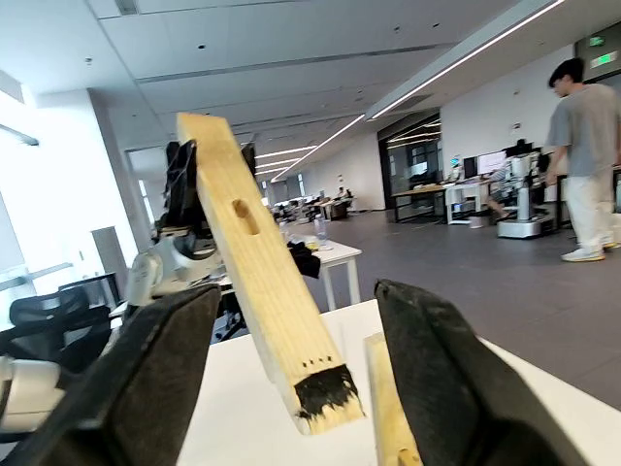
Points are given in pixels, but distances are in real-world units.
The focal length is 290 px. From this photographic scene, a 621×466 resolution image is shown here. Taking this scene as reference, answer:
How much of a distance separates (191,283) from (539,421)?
0.36m

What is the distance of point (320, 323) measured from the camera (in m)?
0.17

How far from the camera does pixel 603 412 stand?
0.38 meters

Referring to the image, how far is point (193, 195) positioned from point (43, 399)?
282 mm

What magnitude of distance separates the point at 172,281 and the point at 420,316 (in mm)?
333

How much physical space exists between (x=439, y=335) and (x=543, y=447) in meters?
0.03

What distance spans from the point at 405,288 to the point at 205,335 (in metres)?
0.06

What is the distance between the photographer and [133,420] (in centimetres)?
6.0

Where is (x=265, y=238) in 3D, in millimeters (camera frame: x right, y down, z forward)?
(-29, -15, 212)

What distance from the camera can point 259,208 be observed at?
0.746 ft

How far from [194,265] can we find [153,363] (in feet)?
0.92

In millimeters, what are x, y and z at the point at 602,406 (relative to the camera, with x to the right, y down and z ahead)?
(405, 200, 391)

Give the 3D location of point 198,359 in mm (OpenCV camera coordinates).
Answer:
(-30, 28, 83)

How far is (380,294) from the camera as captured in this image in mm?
96

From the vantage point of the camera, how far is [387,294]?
0.298ft

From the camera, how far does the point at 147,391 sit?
0.06 metres

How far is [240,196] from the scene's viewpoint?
229 mm

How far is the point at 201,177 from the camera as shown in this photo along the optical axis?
0.772ft
